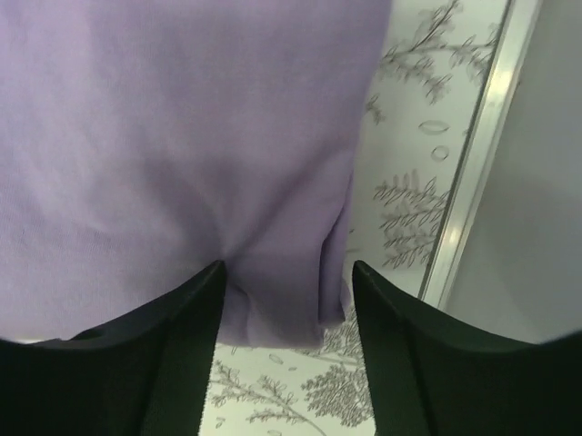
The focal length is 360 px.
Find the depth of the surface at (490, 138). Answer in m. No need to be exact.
approximately 0.14 m
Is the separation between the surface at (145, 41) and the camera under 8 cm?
no
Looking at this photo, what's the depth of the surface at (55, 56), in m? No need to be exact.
approximately 0.13 m
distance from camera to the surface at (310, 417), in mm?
approximately 209 mm
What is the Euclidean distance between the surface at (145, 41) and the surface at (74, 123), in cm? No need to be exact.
approximately 4 cm
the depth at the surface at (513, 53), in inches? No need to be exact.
approximately 5 in
